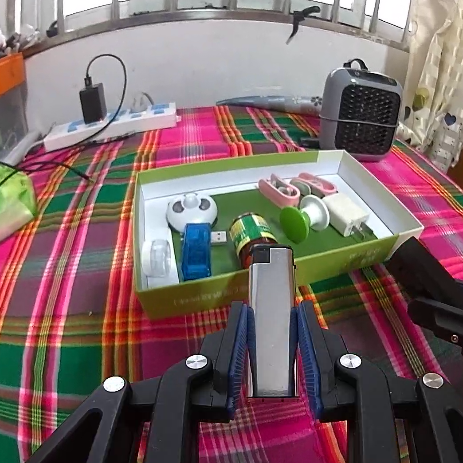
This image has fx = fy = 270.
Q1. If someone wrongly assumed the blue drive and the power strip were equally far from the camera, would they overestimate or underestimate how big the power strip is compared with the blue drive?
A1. underestimate

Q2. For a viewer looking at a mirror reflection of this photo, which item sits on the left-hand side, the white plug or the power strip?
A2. the white plug

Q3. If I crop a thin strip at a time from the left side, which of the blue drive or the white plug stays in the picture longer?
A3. the white plug

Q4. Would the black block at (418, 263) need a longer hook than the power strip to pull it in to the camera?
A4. no

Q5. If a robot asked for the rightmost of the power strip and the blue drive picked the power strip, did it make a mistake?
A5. yes

